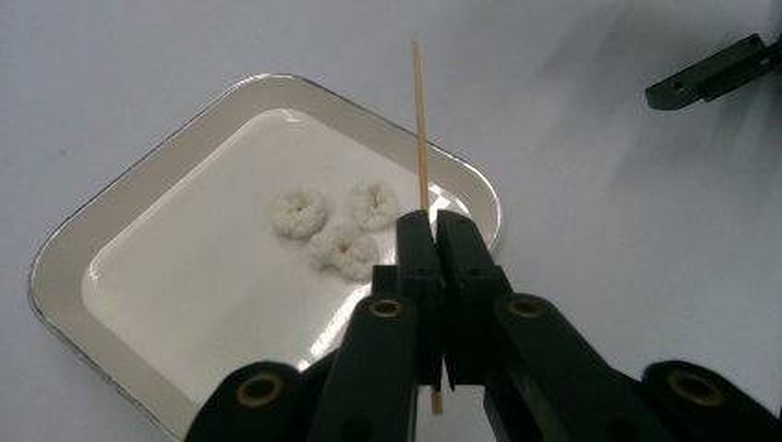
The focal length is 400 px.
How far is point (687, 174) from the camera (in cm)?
20.8
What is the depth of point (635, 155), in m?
0.21
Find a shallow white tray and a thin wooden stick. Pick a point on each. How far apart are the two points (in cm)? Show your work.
Shallow white tray: pixel (177, 293), depth: about 16.7 cm
Thin wooden stick: pixel (415, 50), depth: about 24.4 cm
Gap across the image: about 17.1 cm
Depth gap = 24.4 - 16.7 = 7.7 cm
Total distance = sqrt(gap across the image^2 + depth gap^2) = sqrt(17.1^2 + 7.7^2) = 18.8 cm
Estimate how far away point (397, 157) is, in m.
0.20
